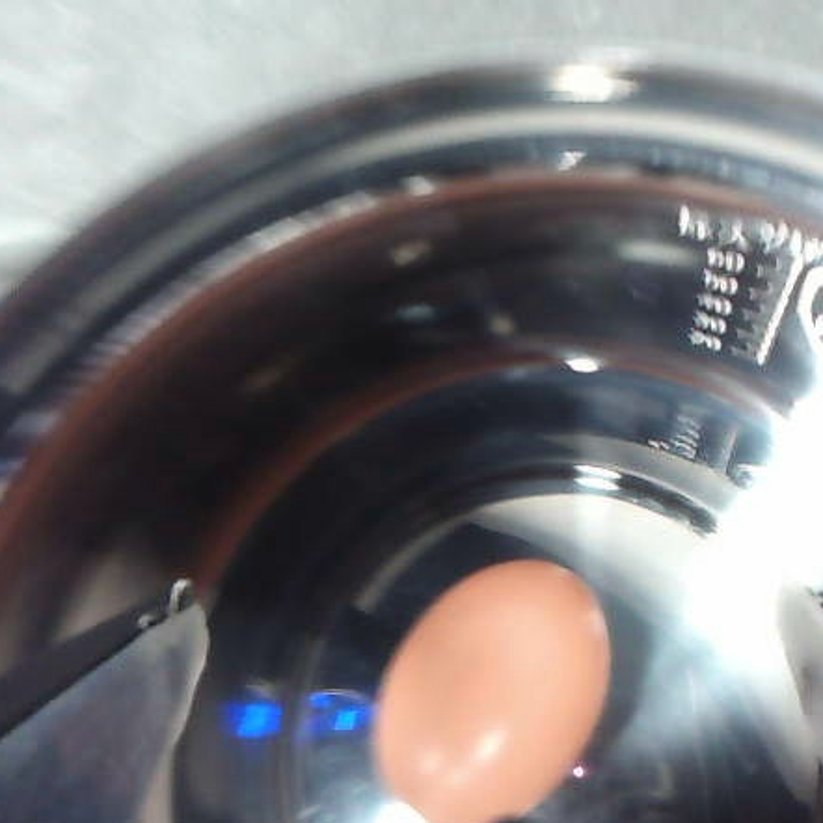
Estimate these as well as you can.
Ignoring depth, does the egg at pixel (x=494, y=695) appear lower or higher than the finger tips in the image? lower
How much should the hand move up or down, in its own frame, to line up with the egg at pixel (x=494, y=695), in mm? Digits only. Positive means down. 29
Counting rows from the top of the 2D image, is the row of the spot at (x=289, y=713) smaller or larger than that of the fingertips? larger
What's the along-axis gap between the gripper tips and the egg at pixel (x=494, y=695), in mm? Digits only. 15
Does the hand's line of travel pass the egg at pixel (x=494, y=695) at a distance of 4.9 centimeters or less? yes
